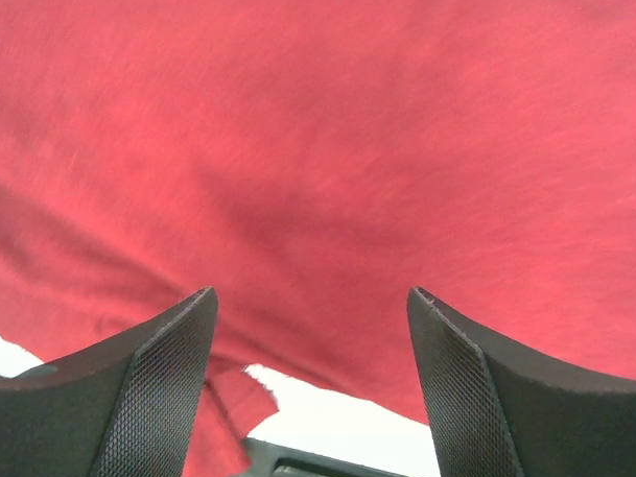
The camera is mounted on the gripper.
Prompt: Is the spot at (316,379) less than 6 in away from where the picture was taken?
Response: no

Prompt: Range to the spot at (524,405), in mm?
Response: The range from the camera to the spot at (524,405) is 67 mm.

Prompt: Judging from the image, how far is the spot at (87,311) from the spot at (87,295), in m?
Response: The distance from the spot at (87,311) to the spot at (87,295) is 0.012 m.

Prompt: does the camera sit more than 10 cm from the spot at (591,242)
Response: yes

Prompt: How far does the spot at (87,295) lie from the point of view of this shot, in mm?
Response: The camera sees the spot at (87,295) at a depth of 247 mm.

